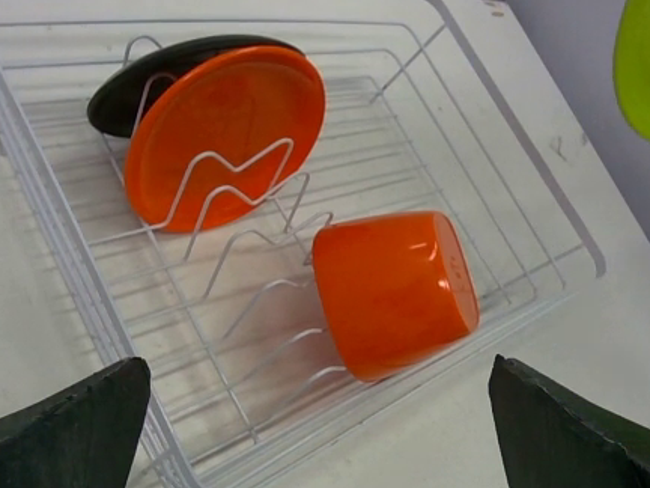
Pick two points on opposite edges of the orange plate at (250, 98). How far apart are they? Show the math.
True span ≈ 14.3 cm
Edge pixels: (129, 200), (316, 71)
Apparent span = √((316 - 129)² + (200 - 71)²) = 227 px
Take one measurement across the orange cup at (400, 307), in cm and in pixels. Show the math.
True span ≈ 9.6 cm
Edge pixels: (374, 217), (417, 362)
Apparent span = √((417 - 374)² + (362 - 217)²) = 151 px
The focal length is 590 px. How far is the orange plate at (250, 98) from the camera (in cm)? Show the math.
Distance = focal length · true span / apparent span = 590 · 14.3 / 227 = 37.2 cm
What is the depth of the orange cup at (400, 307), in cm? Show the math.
Distance = focal length · true span / apparent span = 590 · 9.6 / 151 = 37.5 cm
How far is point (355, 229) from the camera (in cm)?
37.3
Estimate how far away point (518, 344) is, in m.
0.577
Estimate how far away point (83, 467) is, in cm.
11.5
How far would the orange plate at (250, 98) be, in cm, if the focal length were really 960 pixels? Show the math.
Distance = focal length · true span / apparent span = 960 · 14.3 / 227 = 60.5 cm
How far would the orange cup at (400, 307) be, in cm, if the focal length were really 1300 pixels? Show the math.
Distance = focal length · true span / apparent span = 1300 · 9.6 / 151 = 82.6 cm
